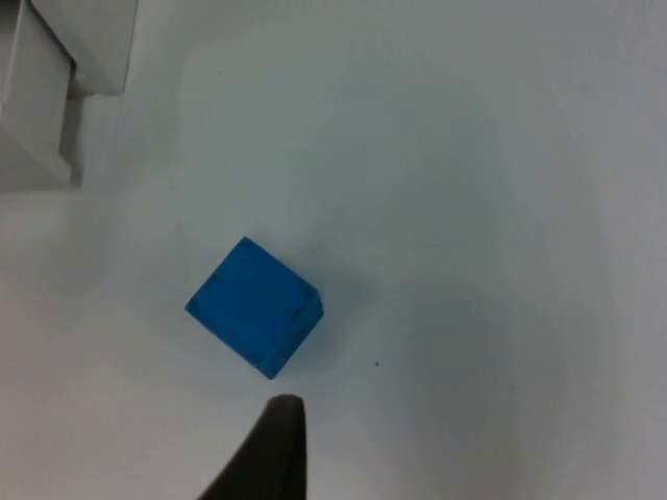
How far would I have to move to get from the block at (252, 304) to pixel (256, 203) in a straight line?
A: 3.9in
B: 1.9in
A
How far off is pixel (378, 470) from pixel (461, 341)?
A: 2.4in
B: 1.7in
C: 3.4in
C
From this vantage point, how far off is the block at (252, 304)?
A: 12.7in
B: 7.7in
A
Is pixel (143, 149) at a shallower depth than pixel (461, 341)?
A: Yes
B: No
B
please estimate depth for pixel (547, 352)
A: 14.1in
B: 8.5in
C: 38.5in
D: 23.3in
A
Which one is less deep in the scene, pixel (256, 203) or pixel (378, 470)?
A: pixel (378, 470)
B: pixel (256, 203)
A
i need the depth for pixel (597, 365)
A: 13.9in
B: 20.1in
A
